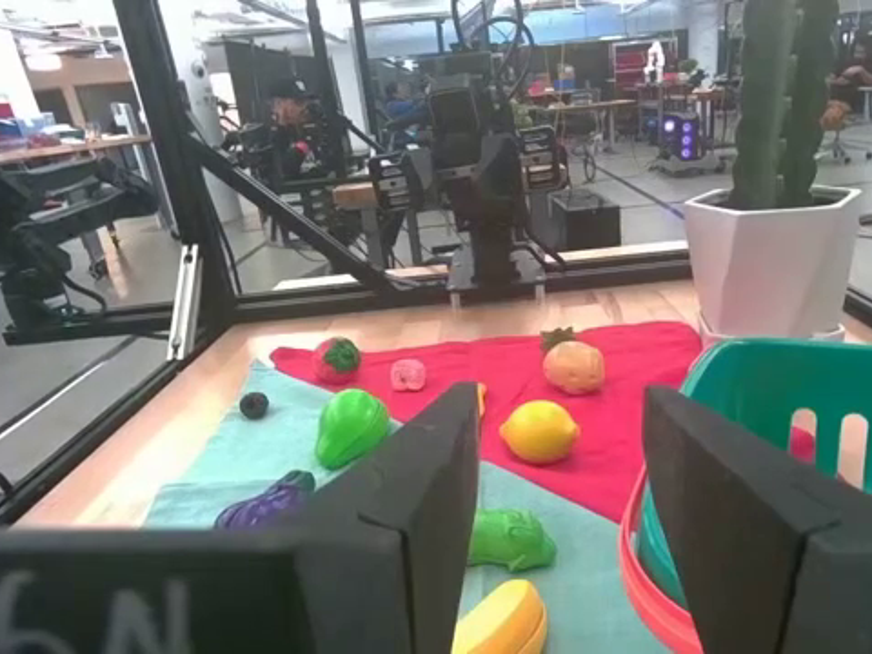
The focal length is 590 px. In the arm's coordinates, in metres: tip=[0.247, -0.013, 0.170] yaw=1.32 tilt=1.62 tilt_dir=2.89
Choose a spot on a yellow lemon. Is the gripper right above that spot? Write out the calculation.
Yellow lemon: at (540, 429)
Where the gripper would land: below the picture
Error right in the picture ≈ -0.005 m
Error up in the picture ≈ 0.265 m
Picture right, in the arm's axes = (cos(yaw), sin(yaw)) = (cos(1.32), sin(1.32)) = (0.248, 0.969)
Picture up, in the arm's axes = (-sin(yaw), cos(yaw)) = (-0.969, 0.248)
Move = error right * picture right + error up * picture up = -0.005 * (0.248, 0.969) + 0.265 * (-0.969, 0.248) = (-0.258, 0.061) m
New position = tip + move = (0.247, -0.013) + (-0.258, 0.061) = (-0.011, 0.048) m
Length of the move = sqrt((-0.258)^2 + 0.061^2) = 0.265 m
Lined up (within 0.02 m)? 0.265 >= 0.02, so no
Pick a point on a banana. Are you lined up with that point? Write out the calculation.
Banana: at (500, 627)
Where the gripper would land: below the picture
Error right in the picture ≈ -0.031 m
Error up in the picture ≈ 0.108 m
Picture right, in the arm's axes = (cos(yaw), sin(yaw)) = (cos(1.32), sin(1.32)) = (0.248, 0.969)
Picture up, in the arm's axes = (-sin(yaw), cos(yaw)) = (-0.969, 0.248)
Move = error right * picture right + error up * picture up = -0.031 * (0.248, 0.969) + 0.108 * (-0.969, 0.248) = (-0.112, -0.003) m
New position = tip + move = (0.247, -0.013) + (-0.112, -0.003) = (0.135, -0.016) m
Length of the move = sqrt((-0.112)^2 + (-0.003)^2) = 0.112 m
Lined up (within 0.02 m)? 0.112 >= 0.02, so no
